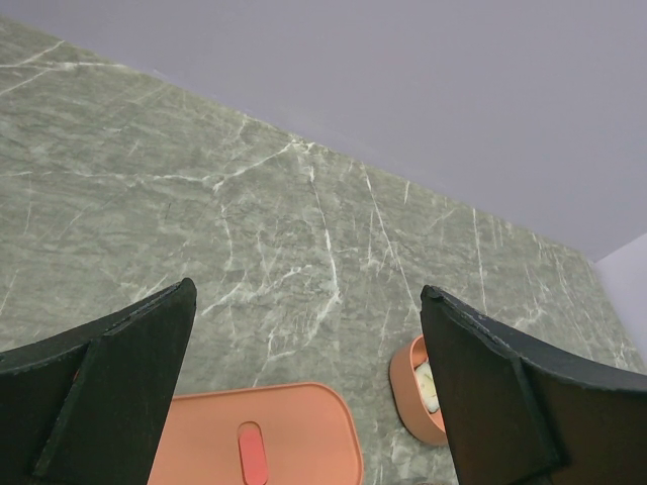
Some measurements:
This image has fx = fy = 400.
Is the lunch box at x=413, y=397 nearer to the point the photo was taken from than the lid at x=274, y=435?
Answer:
No.
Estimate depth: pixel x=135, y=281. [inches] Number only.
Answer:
13.3
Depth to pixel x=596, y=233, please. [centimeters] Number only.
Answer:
80.0
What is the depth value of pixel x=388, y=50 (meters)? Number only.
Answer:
0.500
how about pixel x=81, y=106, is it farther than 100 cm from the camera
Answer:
No.
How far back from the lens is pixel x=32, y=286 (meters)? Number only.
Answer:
0.298
